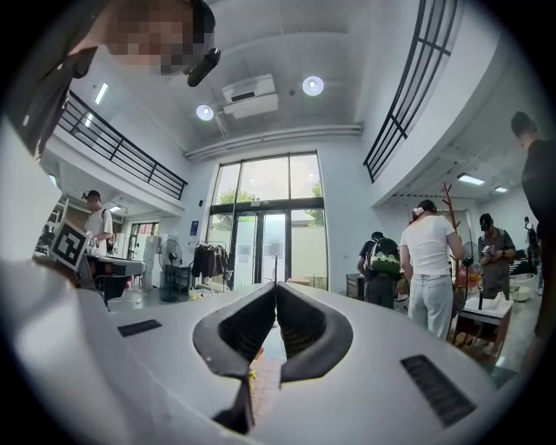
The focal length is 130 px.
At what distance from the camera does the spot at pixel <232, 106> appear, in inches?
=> Somewhere near 113.0 in.
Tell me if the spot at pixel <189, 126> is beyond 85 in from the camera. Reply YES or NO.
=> YES
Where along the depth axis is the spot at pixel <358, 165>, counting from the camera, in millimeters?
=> About 3185 mm from the camera.
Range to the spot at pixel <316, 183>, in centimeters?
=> 355.2 cm from the camera.
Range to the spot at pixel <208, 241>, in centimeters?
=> That's 365.1 cm.
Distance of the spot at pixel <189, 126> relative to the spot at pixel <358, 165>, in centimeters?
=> They're about 595.6 cm apart.
